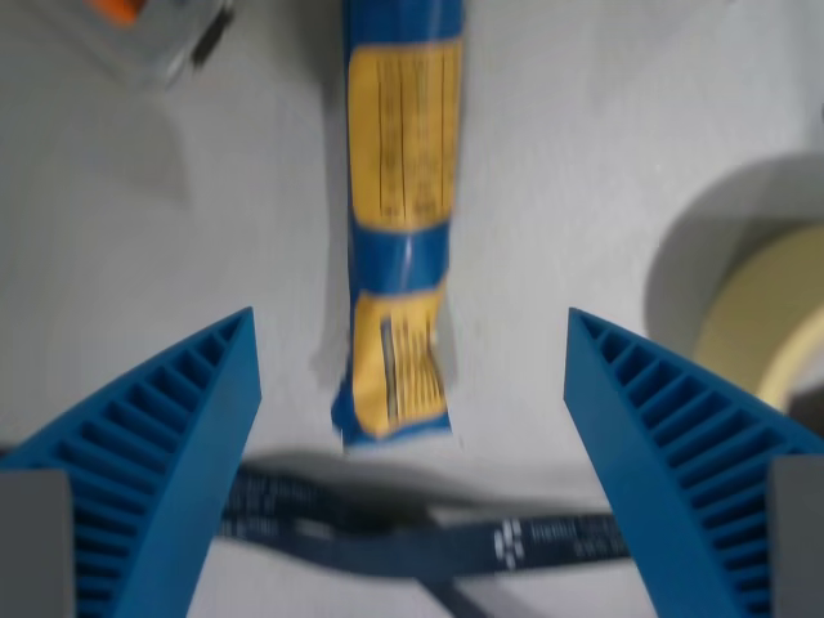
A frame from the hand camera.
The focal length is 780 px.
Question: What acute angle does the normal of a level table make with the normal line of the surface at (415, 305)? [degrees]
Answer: 17°.

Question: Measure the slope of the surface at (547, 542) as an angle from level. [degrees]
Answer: 40°.

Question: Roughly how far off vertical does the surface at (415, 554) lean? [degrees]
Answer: 75°.

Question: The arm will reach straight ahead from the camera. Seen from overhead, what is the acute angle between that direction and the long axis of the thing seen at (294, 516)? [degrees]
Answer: 82°.

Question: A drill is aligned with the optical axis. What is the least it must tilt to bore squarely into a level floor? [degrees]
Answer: 21°.

